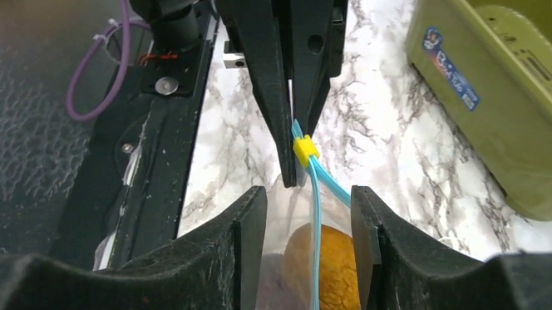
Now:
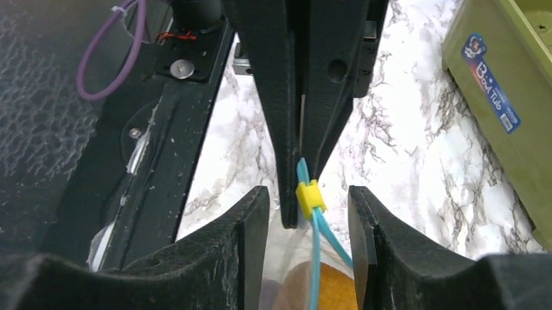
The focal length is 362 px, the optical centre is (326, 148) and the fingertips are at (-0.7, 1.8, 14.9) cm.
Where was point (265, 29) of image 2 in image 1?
[255, 16]
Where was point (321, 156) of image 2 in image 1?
[310, 119]
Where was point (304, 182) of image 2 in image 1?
[298, 137]
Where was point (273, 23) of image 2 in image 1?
[261, 10]
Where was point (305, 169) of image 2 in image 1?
[298, 128]
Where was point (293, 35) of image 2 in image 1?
[277, 19]
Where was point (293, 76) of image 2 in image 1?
[280, 54]
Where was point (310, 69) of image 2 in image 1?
[294, 45]
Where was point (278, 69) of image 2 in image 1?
[268, 47]
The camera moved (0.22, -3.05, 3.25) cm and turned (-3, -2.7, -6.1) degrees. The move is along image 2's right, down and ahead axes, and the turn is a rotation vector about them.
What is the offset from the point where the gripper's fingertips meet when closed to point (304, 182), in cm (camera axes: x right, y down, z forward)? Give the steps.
In image 1: (298, 137)
Lens distortion: small
With the camera's turn undone = (298, 137) rotated by (3, 2.7, 6.1) degrees = (317, 116)
Shift in y = 116 − 182 = -66 px
Pixels from centre = 116 − 148 = -32 px
Depth = (focal length × move down − pixels from centre × move ahead) ÷ shift = (362 × (-3.05) − (-32) × 3.25) ÷ (-66) = (-1104.1 − (-104)) ÷ (-66) = -1000.1 ÷ (-66) = 15.2 cm
Right of the camera = (x − centre x) × depth ÷ focal length = (304 − 326) × 15.2 ÷ 362 = -0.9 cm
Down from the camera = (y − centre y) × depth ÷ focal length = (182 − 148) × 15.2 ÷ 362 = 1.4 cm
Offset = (right, down, depth) − fingertips = (-0.9, 1.4, 15.2) − (-0.7, 1.8, 14.9) = (-0.2, -0.4, 0.3) cm
Between the fingers? yes
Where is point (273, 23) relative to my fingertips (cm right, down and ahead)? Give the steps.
In image 1: (261, 10)
Lens distortion: small
With the camera's turn undone = (261, 10) rotated by (3, 2.7, 6.1) degrees = (293, -17)
Shift in y = -17 − 23 = -40 px
Pixels from centre = -17 − 148 = -165 px
Depth = (focal length × move down − pixels from centre × move ahead) ÷ shift = (362 × (-3.05) − (-165) × 3.25) ÷ (-40) = (-1104.1 − (-536.25)) ÷ (-40) = -567.85 ÷ (-40) = 14.2 cm
Right of the camera = (x − centre x) × depth ÷ focal length = (273 − 326) × 14.2 ÷ 362 = -2.1 cm
Down from the camera = (y − centre y) × depth ÷ focal length = (23 − 148) × 14.2 ÷ 362 = -4.9 cm
Offset = (right, down, depth) − fingertips = (-2.1, -4.9, 14.2) − (-0.7, 1.8, 14.9) = (-1.4, -6.7, -0.7) cm
Between the fingers? no
